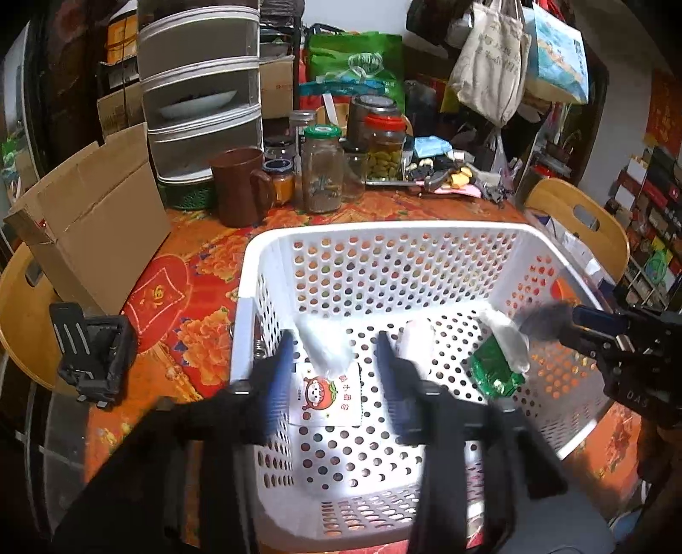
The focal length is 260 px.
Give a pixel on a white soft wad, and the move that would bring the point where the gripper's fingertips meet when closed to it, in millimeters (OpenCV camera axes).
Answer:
(325, 347), offset (-4, -1, -19)

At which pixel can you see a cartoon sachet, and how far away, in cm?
[325,398], 21.0 cm

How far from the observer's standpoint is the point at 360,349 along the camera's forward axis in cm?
25.3

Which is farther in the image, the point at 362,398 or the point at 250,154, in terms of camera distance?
the point at 250,154

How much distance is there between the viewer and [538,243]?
22.5cm

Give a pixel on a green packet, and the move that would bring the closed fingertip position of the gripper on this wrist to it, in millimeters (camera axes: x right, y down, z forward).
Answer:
(492, 370), offset (162, 69, 89)

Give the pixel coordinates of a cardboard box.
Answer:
[93,212]

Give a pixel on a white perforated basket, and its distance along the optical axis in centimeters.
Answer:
(383,238), 22.2 centimeters

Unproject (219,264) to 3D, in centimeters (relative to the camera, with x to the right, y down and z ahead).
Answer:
(-16.3, -0.9, 34.4)

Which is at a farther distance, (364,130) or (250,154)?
(364,130)

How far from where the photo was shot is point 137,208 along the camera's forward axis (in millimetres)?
289

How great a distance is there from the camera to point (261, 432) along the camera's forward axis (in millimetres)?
68

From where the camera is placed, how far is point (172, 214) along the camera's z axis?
17.03 inches

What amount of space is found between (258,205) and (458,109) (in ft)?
3.099

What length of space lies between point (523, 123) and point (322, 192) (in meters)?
0.900

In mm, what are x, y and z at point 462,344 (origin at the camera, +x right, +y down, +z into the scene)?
(141, 82, 256)

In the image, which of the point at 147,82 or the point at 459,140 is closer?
the point at 147,82

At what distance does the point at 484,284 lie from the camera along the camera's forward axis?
285mm

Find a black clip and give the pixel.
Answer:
(93, 353)

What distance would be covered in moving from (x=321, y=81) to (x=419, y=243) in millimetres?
845

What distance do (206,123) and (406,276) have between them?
0.387m

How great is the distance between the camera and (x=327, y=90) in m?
0.785

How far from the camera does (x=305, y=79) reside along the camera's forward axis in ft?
2.614
